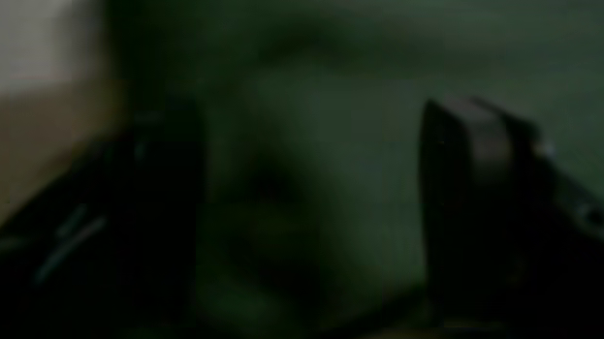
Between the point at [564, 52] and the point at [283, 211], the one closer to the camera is the point at [283, 211].
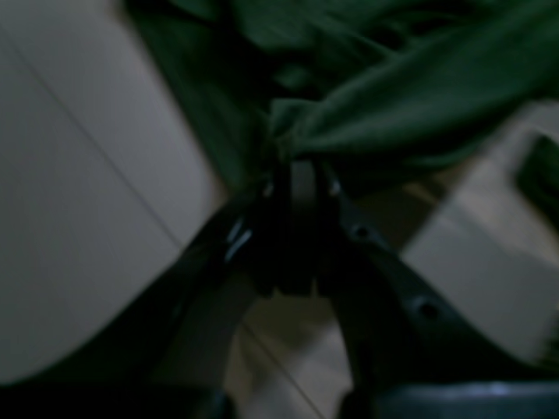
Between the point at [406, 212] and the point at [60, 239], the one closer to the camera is the point at [60, 239].
